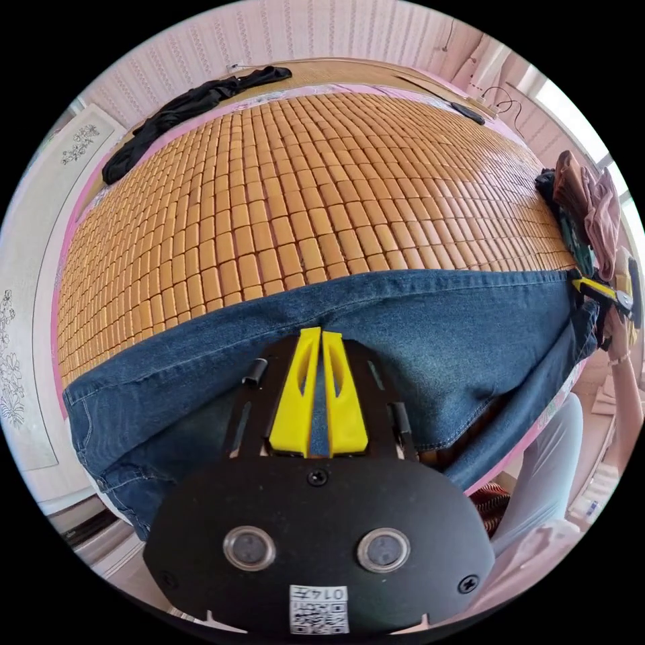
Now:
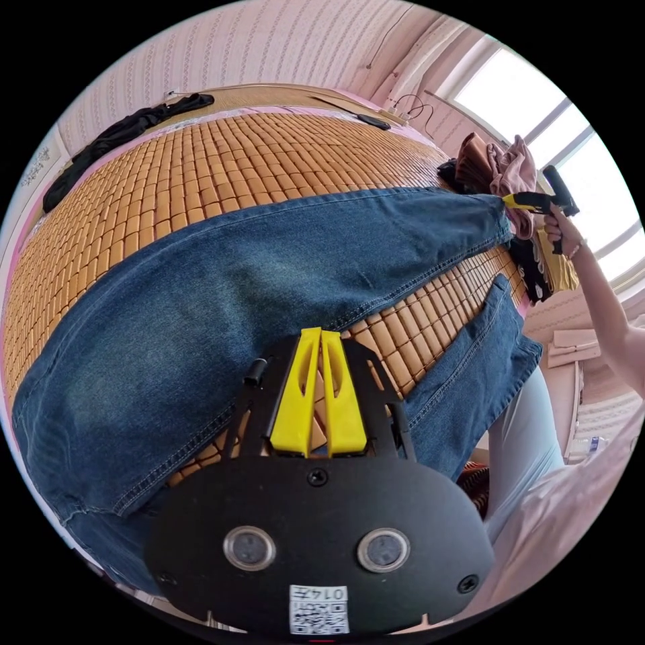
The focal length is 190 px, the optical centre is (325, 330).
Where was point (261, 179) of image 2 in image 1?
[383, 181]
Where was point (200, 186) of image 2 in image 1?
[317, 180]
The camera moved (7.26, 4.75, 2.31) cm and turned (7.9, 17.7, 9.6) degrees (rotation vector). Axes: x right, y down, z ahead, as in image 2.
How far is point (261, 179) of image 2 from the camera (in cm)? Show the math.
Same point in image 1: (383, 181)
Lens distortion: too large to triangulate
Depth by eye ≈ 22.3 cm
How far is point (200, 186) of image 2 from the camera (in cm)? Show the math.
Same point in image 1: (317, 180)
Lens distortion: too large to triangulate
Depth by eye ≈ 19.2 cm
